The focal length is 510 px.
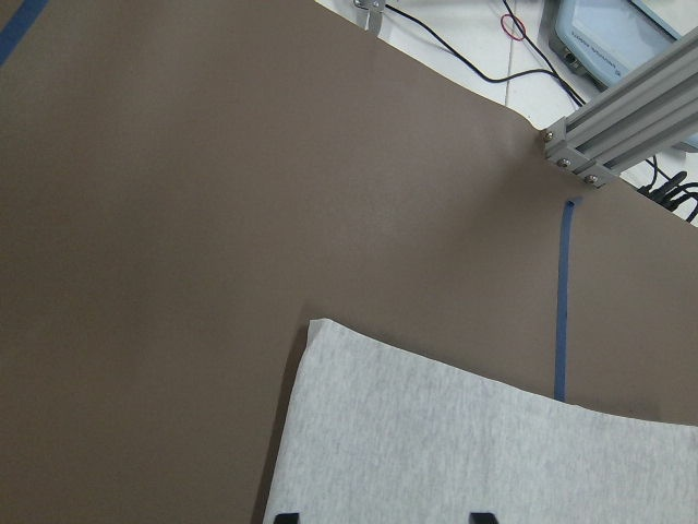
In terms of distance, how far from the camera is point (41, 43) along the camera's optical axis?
27.7cm

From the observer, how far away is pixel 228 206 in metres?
0.29

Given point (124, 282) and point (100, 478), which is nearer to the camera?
point (100, 478)

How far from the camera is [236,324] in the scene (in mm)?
275

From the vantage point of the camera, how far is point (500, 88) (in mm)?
617

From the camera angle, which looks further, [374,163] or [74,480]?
[374,163]

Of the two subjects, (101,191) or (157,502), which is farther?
(101,191)

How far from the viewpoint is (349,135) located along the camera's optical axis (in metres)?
0.35

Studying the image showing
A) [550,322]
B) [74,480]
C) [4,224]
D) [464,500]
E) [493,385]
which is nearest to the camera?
[74,480]

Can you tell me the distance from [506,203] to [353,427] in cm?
21.7

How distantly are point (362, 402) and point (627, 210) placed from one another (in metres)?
0.33

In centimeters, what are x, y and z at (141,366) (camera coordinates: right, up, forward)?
(-10.2, -4.9, 24.8)

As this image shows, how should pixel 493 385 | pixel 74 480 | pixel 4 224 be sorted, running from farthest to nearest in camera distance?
pixel 493 385 > pixel 4 224 > pixel 74 480

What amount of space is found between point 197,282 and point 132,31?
0.16 meters

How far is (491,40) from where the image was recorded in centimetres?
64.0

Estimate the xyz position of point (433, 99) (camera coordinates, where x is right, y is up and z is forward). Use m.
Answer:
(0.066, 0.130, 0.400)

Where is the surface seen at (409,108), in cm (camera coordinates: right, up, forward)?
(4.5, 11.9, 38.5)

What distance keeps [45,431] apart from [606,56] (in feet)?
2.55

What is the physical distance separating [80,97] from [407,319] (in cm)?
22.9

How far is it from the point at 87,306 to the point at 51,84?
0.12m

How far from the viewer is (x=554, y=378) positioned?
362 mm

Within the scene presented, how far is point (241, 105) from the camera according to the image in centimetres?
32.1

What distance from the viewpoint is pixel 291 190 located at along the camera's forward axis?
0.32 m
